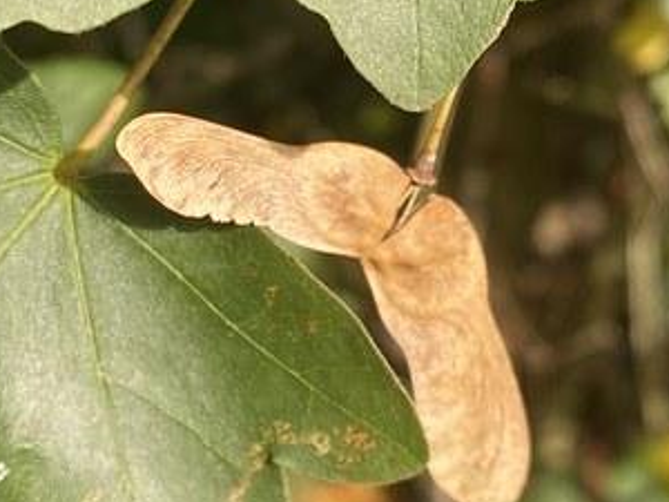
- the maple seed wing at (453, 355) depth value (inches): 8.5
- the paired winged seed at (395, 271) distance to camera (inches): 8.5
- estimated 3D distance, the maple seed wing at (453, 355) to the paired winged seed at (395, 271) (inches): 0.3
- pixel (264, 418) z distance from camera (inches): 8.8
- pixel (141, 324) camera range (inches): 8.9
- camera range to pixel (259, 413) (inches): 8.8
